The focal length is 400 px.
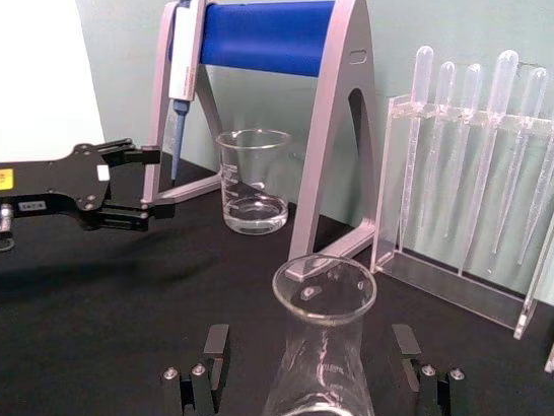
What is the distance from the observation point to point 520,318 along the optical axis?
335 mm

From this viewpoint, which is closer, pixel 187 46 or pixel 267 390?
pixel 267 390

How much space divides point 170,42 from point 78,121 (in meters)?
0.604

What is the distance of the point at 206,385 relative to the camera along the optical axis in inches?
5.16

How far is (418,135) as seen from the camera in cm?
37.0

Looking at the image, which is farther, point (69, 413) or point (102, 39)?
point (102, 39)

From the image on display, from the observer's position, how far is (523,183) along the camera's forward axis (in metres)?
0.361

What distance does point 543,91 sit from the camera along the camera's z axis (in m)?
0.290

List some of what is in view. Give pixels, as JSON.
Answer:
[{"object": "flask", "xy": [324, 307]}]

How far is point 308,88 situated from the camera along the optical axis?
515mm

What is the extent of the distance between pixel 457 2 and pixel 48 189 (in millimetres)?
388

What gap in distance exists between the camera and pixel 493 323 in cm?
34.9

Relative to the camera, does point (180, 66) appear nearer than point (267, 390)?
No

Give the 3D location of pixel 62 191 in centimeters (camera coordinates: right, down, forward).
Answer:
(-17.2, -1.3, 32.5)

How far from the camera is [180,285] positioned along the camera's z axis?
41.4 cm

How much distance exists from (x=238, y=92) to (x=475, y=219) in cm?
38.6

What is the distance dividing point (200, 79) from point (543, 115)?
0.413 metres

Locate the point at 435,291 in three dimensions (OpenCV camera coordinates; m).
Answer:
(0.157, 0.083, 0.387)
